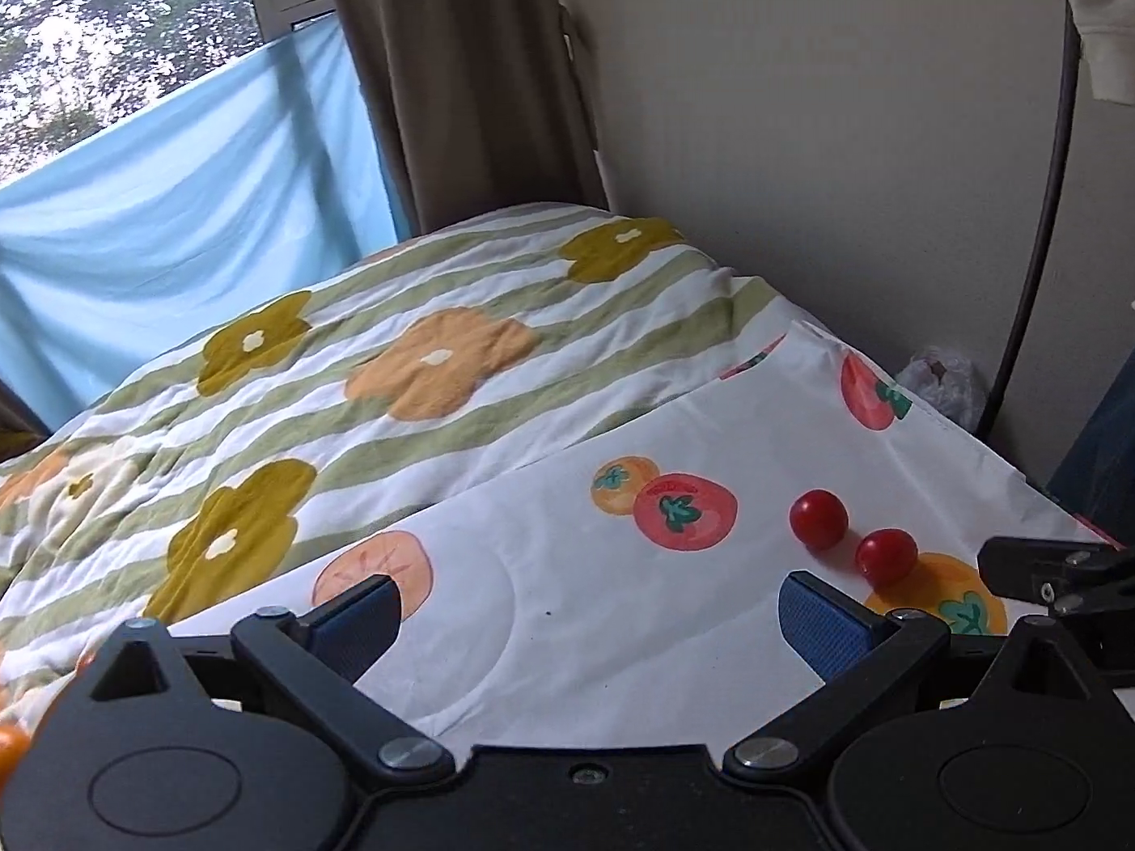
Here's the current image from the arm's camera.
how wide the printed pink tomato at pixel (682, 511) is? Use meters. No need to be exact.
I'd put it at 0.06 m.
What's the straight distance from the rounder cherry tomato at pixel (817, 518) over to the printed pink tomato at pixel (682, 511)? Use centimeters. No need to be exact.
Just about 8 cm.
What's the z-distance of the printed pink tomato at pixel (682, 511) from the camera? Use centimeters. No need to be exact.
Approximately 34 cm.
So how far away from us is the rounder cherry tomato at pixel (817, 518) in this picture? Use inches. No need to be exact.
Estimated at 12 in.
